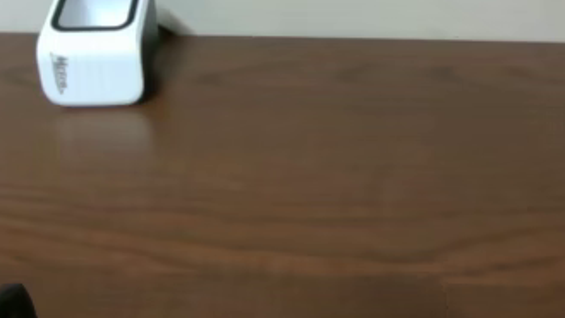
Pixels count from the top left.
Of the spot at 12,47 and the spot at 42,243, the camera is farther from the spot at 12,47.
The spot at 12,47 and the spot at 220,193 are 35.8 centimetres apart.
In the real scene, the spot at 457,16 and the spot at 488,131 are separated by 18.4 centimetres, point to point.
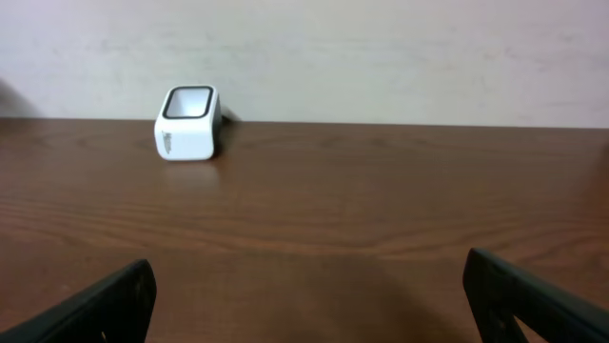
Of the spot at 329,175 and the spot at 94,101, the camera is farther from the spot at 94,101.
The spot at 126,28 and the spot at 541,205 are 69.7 centimetres apart.
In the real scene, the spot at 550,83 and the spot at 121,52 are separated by 77.4 centimetres, point to point.
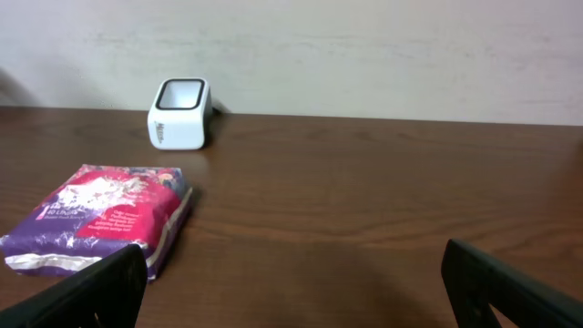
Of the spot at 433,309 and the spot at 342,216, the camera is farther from the spot at 342,216.
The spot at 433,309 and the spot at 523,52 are 50.7 centimetres apart.
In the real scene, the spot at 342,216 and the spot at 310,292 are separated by 11.0 centimetres, point to point.
